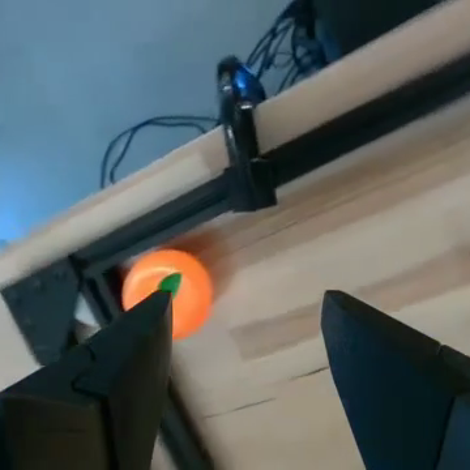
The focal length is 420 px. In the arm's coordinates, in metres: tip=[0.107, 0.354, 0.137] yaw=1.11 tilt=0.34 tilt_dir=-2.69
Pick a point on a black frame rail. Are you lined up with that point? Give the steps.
Black frame rail: pixel (238, 191)
Where the gripper would land: (302, 238)
Error right in the image: about -0.032 m
Error up in the image: about 0.028 m
Image right, in the arm's axes = (cos(yaw), sin(yaw)) = (cos(1.11), sin(1.11)) = (0.445, 0.896)
Image up, in the arm's axes = (-sin(yaw), cos(yaw)) = (-0.896, 0.445)
Move = error right * image right + error up * image up = -0.032 * (0.445, 0.896) + 0.028 * (-0.896, 0.445) = (-0.039, -0.016) m
Goal = tip + move = (0.107, 0.354) + (-0.039, -0.016) = (0.068, 0.338) m
Length of the move = sqrt((-0.039)^2 + (-0.016)^2) = 0.042 m
Lined up (within 0.02 m)? 0.042 >= 0.02, so no
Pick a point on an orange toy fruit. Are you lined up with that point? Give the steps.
Orange toy fruit: pixel (159, 263)
Where the gripper would land: (302, 238)
Error right in the image: about -0.073 m
Error up in the image: about -0.011 m
Image right, in the arm's axes = (cos(yaw), sin(yaw)) = (cos(1.11), sin(1.11)) = (0.445, 0.896)
Image up, in the arm's axes = (-sin(yaw), cos(yaw)) = (-0.896, 0.445)
Move = error right * image right + error up * image up = -0.073 * (0.445, 0.896) + (-0.011) * (-0.896, 0.445) = (-0.023, -0.070) m
Goal = tip + move = (0.107, 0.354) + (-0.023, -0.070) = (0.084, 0.284) m
Length of the move = sqrt((-0.023)^2 + (-0.070)^2) = 0.074 m
Lined up (within 0.02 m)? 0.074 >= 0.02, so no
